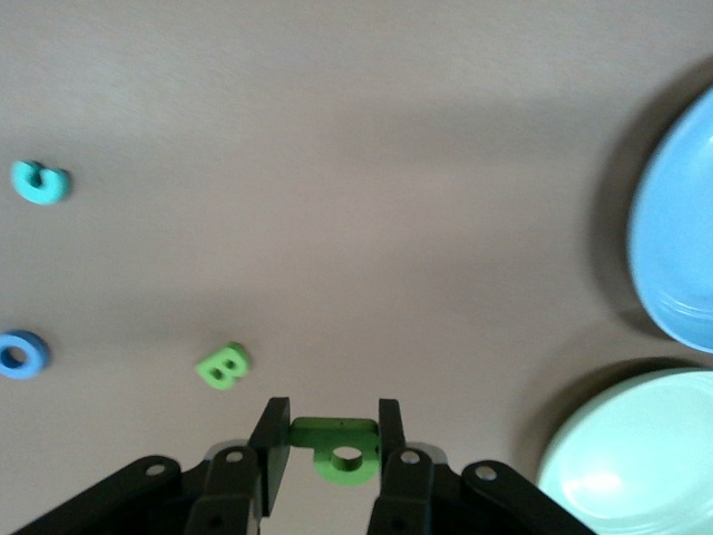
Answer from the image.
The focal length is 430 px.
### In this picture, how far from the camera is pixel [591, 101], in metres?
about 0.251 m

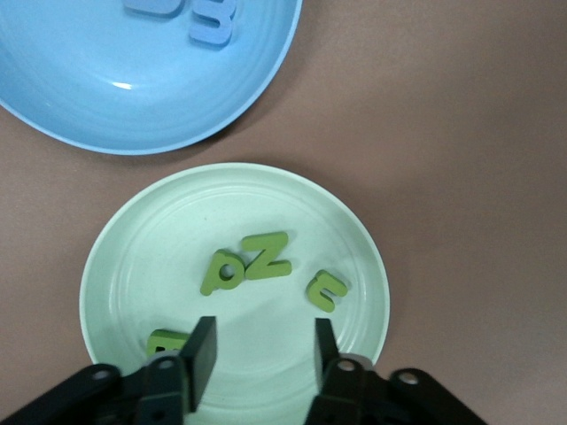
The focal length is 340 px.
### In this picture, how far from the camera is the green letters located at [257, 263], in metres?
about 0.227 m

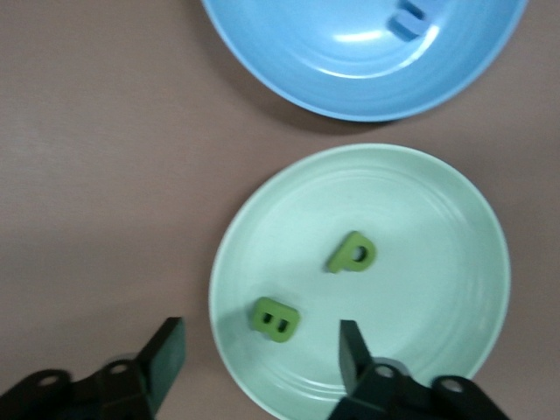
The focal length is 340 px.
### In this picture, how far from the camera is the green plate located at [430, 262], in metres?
about 0.239 m

